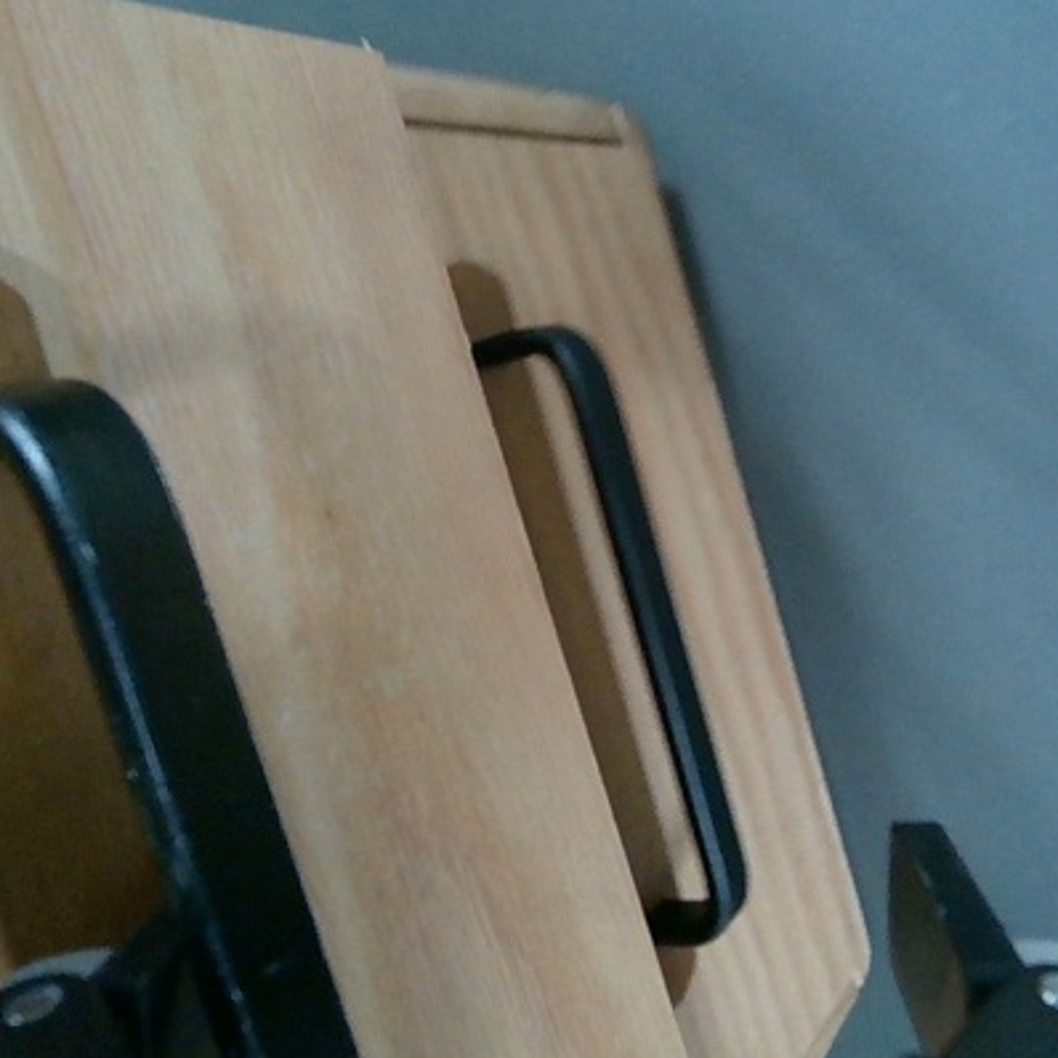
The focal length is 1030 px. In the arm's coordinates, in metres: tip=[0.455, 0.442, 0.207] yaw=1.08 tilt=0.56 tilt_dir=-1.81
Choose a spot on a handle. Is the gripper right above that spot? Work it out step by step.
Handle: pixel (673, 921)
Going straight down, the gripper lands at: (577, 842)
Error right in the picture ≈ -0.036 m, ignoring height (the point only appears right of the landing spot because of the viewpoint)
Error up in the picture ≈ -0.090 m
Picture right, in the arm's axes = (cos(yaw), sin(yaw)) = (cos(1.08), sin(1.08)) = (0.471, 0.882)
Picture up, in the arm's axes = (-sin(yaw), cos(yaw)) = (-0.882, 0.471)
Move = error right * picture right + error up * picture up = -0.036 * (0.471, 0.882) + (-0.090) * (-0.882, 0.471) = (0.062, -0.074) m
Goal = tip + move = (0.455, 0.442) + (0.062, -0.074) = (0.517, 0.368) m
Distance to move = sqrt(0.062^2 + (-0.074)^2) = 0.097 m
Lined up (within 0.02 m)? 0.097 >= 0.02, so no
